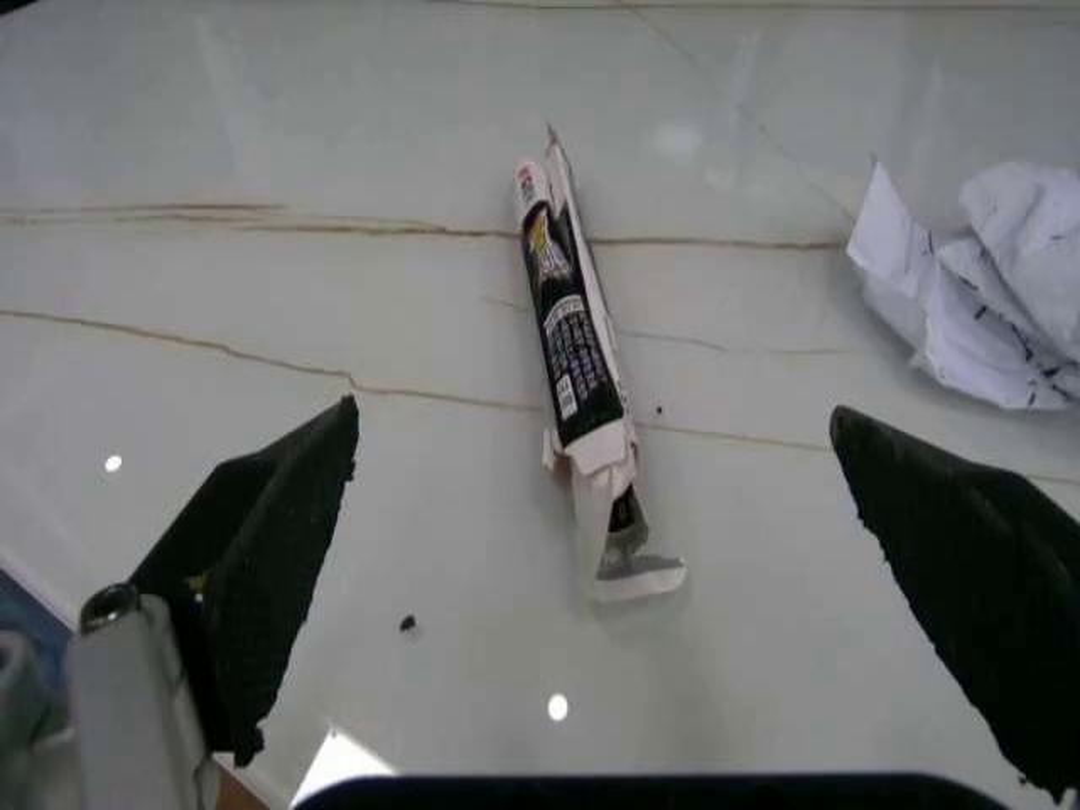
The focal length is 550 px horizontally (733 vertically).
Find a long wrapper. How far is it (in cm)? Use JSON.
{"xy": [591, 437], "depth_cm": 17.9}
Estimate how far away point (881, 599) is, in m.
0.171
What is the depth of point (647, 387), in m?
0.228
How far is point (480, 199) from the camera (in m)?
0.319
